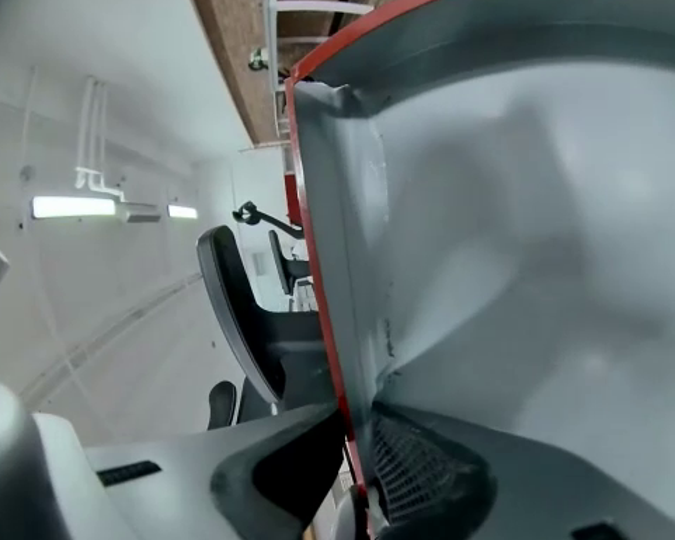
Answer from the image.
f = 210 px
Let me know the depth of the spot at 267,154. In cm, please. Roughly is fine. 484 cm or so.
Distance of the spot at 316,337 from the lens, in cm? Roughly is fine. I'd estimate 26 cm.
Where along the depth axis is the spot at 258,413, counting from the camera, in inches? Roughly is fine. Maybe 22 in.
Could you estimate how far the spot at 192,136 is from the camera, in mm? It's about 3484 mm away.
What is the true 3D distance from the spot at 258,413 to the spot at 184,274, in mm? My estimate is 4958 mm.
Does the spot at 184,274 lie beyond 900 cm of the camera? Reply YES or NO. NO
